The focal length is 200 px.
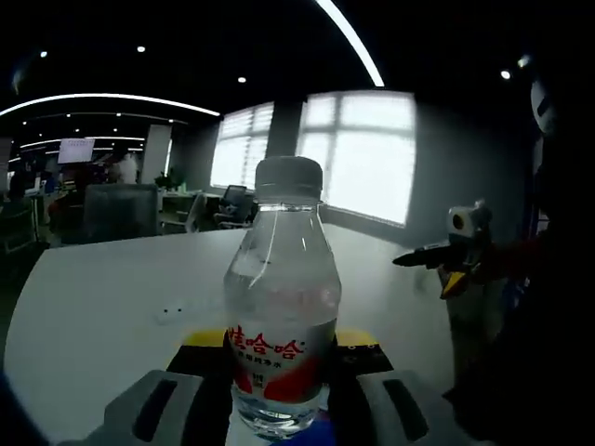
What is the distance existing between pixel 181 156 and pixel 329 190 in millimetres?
4688

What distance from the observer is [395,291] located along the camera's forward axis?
62.1cm

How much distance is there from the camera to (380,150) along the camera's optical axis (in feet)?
6.881

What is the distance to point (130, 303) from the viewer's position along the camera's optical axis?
341 mm

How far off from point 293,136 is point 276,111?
709 millimetres

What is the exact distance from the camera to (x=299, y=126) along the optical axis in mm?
2773

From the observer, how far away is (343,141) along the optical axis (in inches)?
94.27

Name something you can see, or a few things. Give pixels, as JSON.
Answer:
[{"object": "clear water bottle", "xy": [282, 307]}]

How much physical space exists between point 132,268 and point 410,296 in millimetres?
960

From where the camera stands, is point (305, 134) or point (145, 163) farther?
point (145, 163)

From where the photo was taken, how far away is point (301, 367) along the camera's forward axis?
70 millimetres

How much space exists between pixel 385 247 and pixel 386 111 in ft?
6.360

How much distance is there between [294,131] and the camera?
2837 millimetres

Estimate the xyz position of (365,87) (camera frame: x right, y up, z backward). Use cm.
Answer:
(109.8, 207.1, -204.6)

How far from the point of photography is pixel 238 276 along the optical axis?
7.6 centimetres

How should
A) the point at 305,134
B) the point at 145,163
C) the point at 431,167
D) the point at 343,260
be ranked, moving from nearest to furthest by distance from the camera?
the point at 343,260, the point at 431,167, the point at 305,134, the point at 145,163

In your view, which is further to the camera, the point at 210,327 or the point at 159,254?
the point at 159,254

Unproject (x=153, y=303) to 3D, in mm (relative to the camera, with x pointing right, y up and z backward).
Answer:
(-322, -165, -373)
